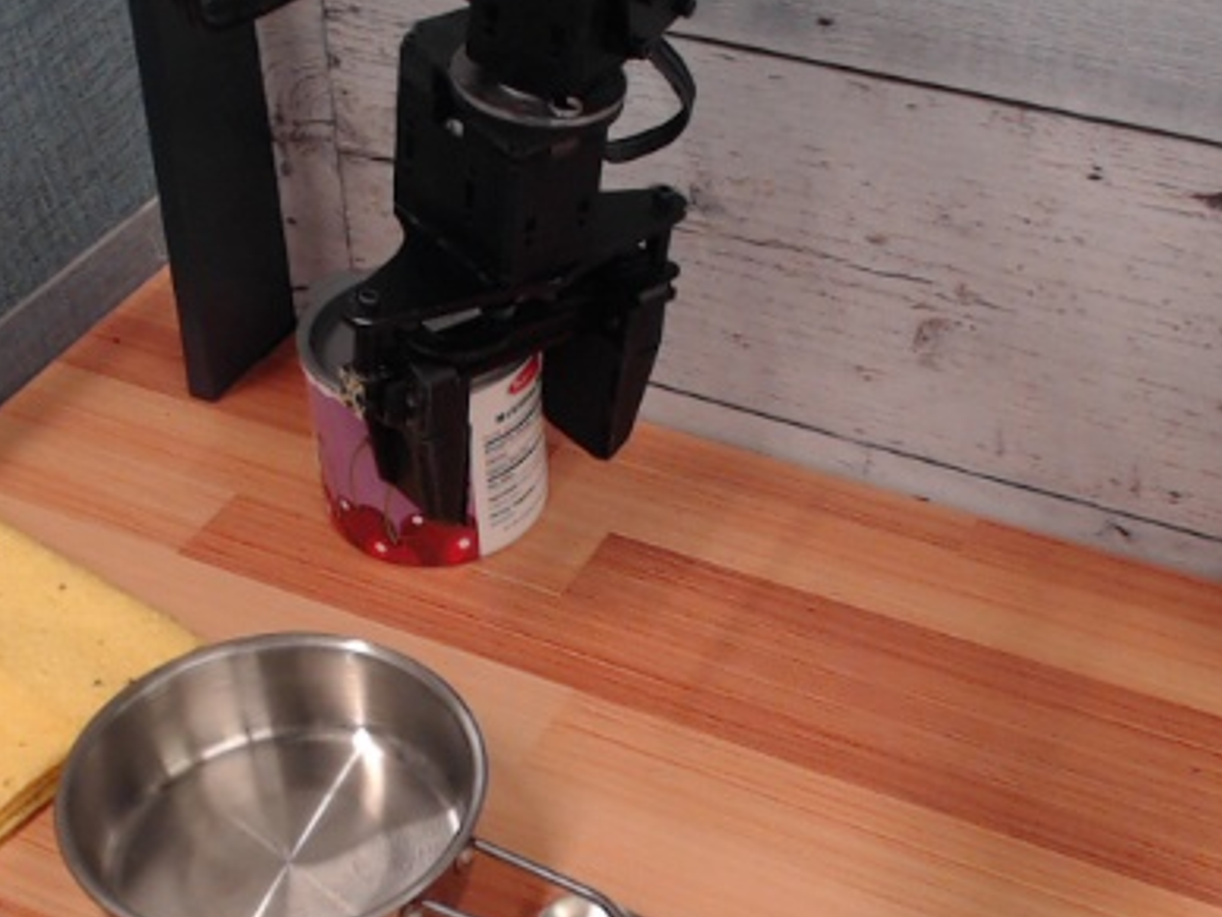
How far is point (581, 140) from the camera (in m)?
0.432
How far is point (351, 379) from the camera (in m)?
0.444
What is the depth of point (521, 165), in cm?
42.5
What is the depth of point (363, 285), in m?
0.440
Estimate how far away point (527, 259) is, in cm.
44.5
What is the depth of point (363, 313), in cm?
43.2
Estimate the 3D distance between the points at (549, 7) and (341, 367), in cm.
9.4
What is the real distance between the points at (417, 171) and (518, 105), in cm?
4.6
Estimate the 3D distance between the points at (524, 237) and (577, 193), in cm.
1.7
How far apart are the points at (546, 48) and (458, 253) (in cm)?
5.9
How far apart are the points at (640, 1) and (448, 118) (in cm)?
5.5
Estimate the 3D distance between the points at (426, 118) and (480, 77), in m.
0.025
